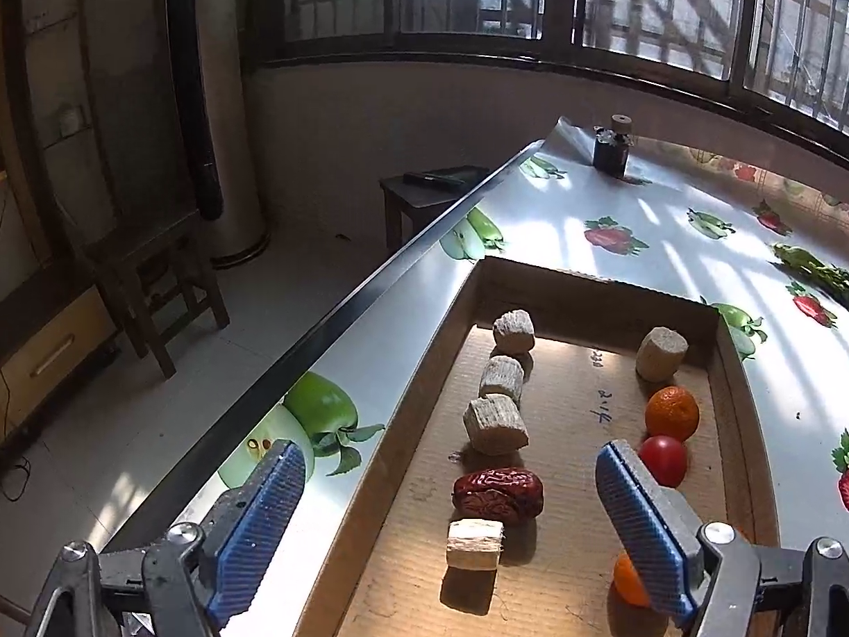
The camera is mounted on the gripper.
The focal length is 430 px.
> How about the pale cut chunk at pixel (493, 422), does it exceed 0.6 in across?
yep
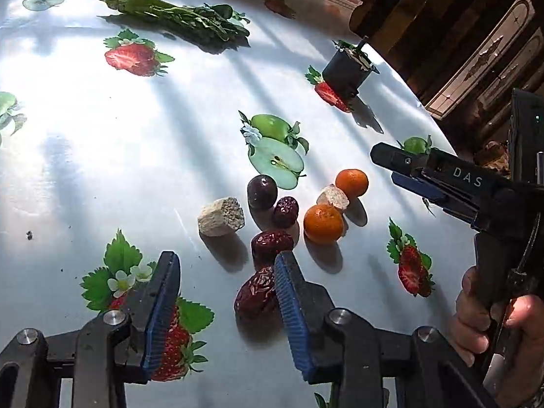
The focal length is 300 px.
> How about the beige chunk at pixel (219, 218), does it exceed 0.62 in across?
yep
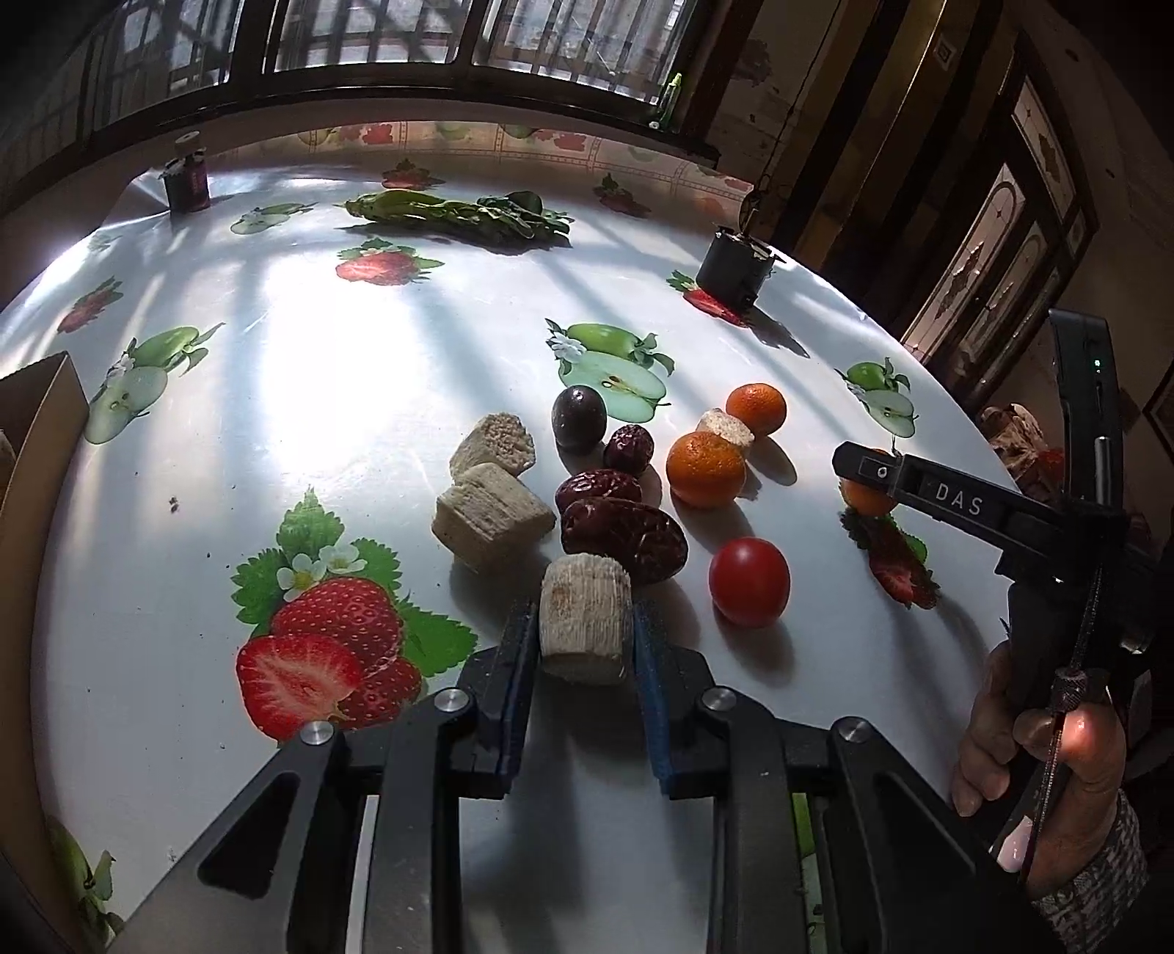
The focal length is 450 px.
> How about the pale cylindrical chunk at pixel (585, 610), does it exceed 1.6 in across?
nope
